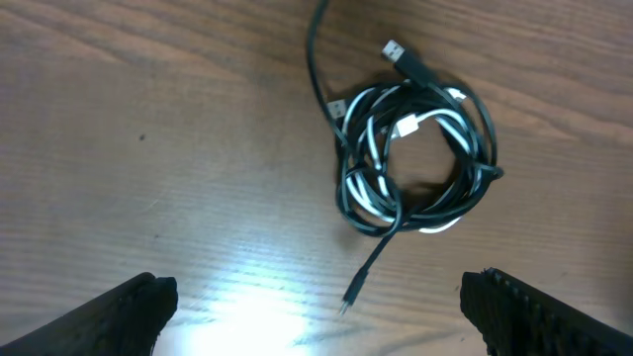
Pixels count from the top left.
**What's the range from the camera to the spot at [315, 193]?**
Approximately 251mm.

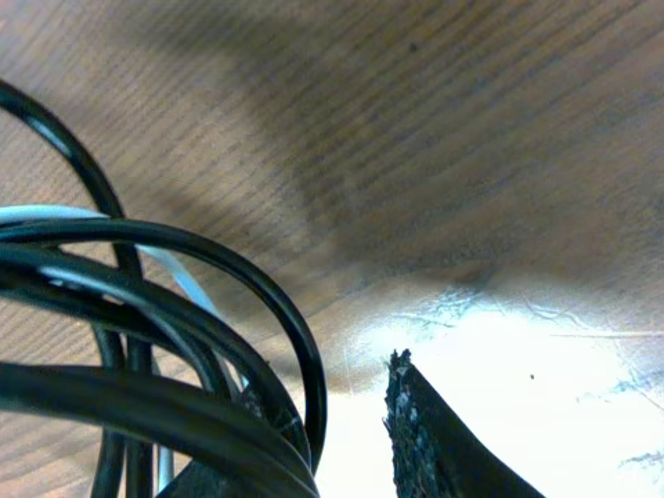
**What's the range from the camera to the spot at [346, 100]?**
Approximately 139mm.

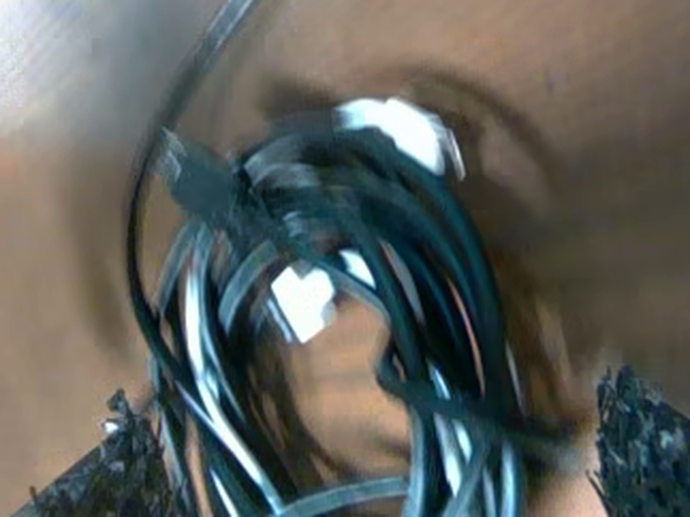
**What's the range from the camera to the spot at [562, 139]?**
Approximately 138mm.

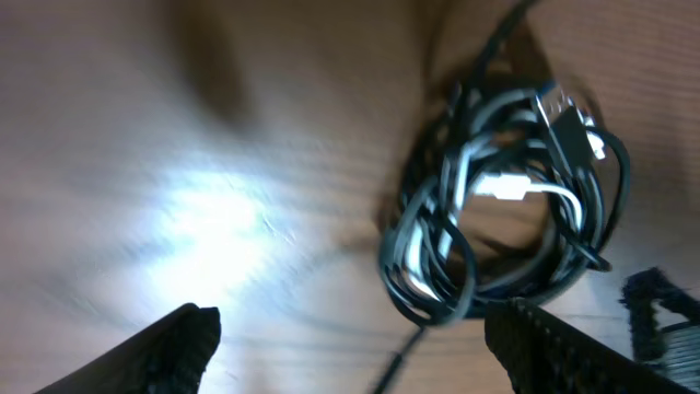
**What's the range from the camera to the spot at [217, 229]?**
Approximately 161mm.

